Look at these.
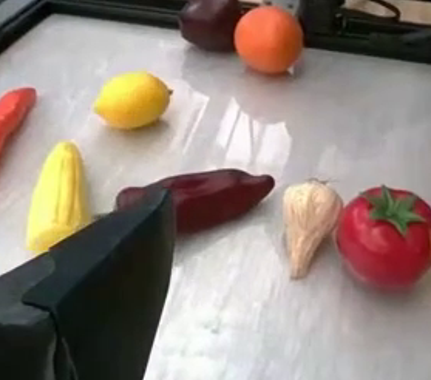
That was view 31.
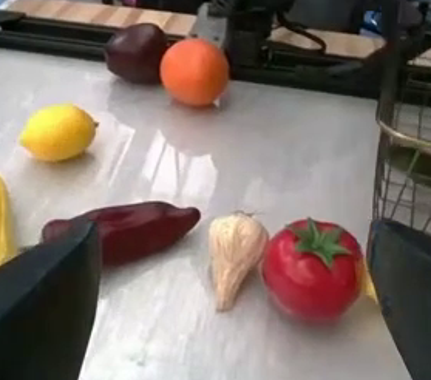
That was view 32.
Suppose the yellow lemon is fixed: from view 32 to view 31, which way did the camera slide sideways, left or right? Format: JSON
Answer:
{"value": "left"}
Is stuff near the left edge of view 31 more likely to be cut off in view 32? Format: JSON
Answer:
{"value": "yes"}
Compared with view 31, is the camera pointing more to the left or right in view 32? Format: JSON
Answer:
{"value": "right"}
